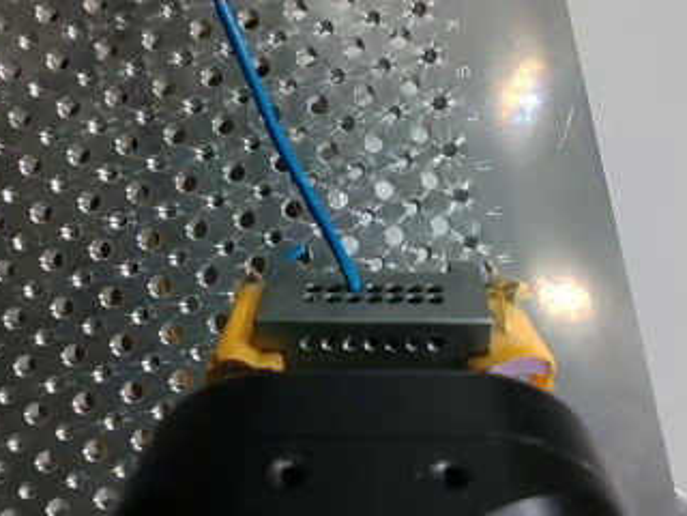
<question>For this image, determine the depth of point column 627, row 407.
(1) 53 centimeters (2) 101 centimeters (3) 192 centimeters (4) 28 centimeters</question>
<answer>4</answer>
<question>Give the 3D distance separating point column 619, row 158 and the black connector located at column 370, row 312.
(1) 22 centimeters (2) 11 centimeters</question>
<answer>1</answer>
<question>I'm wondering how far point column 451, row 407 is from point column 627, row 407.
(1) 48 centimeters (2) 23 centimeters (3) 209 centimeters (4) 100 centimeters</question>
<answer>2</answer>
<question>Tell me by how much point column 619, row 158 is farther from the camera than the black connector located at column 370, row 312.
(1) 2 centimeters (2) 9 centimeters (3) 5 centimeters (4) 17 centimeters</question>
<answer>4</answer>
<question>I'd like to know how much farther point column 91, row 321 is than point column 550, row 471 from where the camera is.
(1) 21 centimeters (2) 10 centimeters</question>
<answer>1</answer>
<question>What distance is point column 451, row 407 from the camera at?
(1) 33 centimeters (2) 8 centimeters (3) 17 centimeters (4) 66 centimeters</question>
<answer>2</answer>
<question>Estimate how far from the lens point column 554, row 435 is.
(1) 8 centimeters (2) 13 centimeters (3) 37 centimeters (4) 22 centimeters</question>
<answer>1</answer>
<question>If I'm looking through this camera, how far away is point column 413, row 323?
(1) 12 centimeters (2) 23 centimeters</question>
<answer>1</answer>
